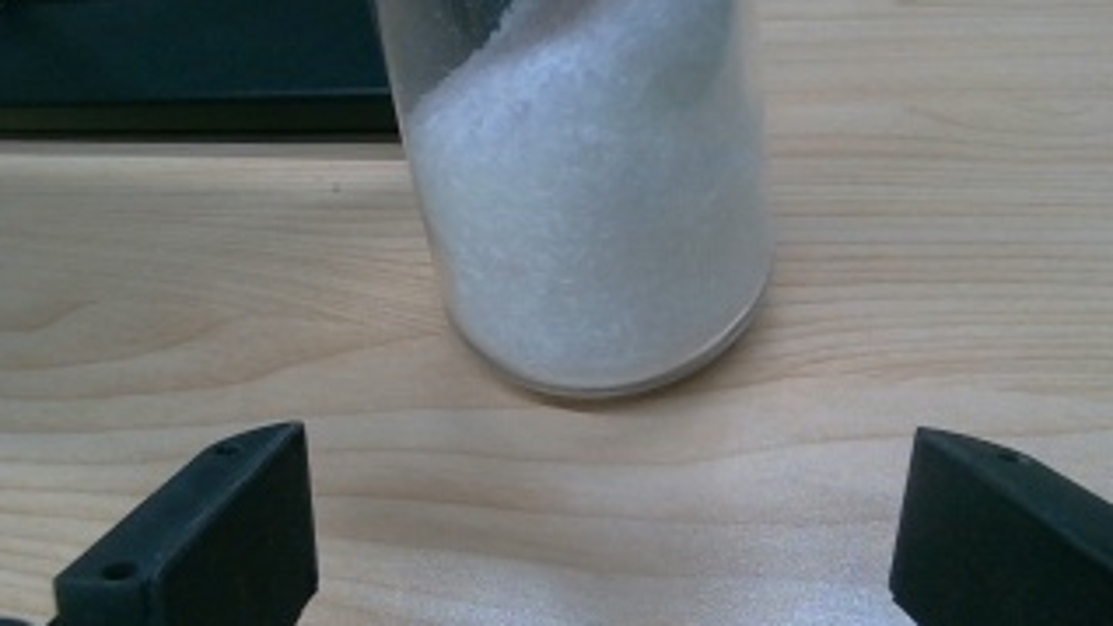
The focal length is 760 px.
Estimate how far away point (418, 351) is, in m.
0.19
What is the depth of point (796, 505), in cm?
14.9
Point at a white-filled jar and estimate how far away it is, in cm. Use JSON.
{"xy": [586, 183], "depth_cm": 13.3}
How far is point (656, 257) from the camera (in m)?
0.14
